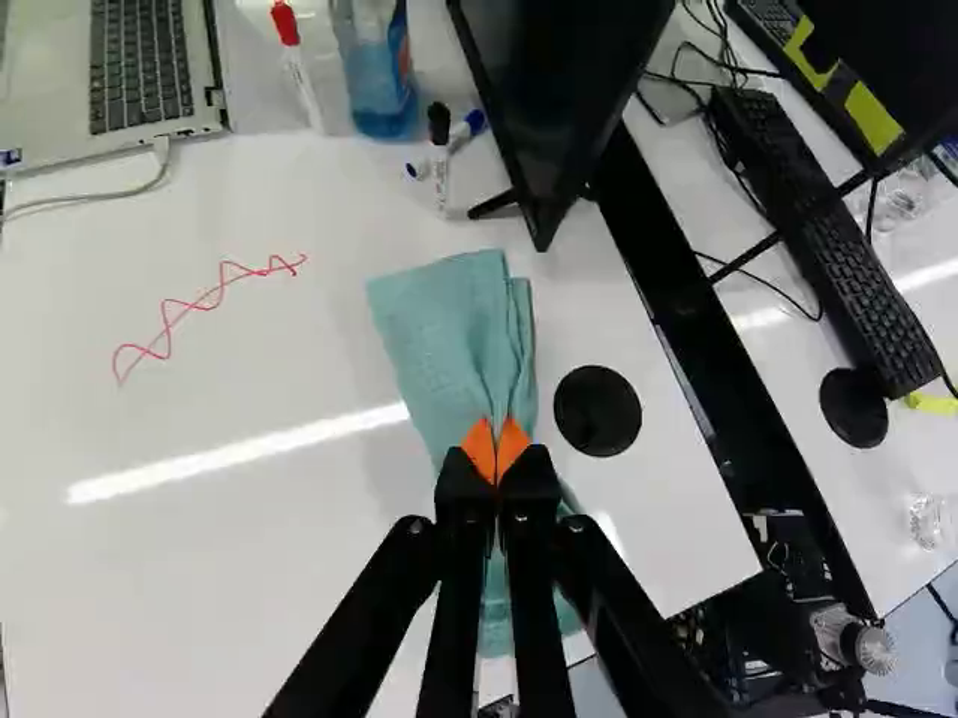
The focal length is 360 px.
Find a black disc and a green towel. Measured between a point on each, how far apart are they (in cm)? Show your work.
Black disc: pixel (598, 412), depth ≈ 34.9 cm
Green towel: pixel (458, 320), depth ≈ 19.8 cm
Gap in the image plane ≈ 13.8 cm
Depth gap = 34.9 - 19.8 = 15.1 cm
Straight-line distance = sqrt(gap in the image plane^2 + depth gap^2) = sqrt(13.8^2 + 15.1^2) = 20.5 cm
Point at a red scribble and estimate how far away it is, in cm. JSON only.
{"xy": [171, 317], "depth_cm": 31.9}
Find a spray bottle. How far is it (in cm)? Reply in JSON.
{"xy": [379, 84], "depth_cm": 35.0}
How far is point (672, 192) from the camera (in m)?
0.436
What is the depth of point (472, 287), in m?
0.204
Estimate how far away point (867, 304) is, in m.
0.395
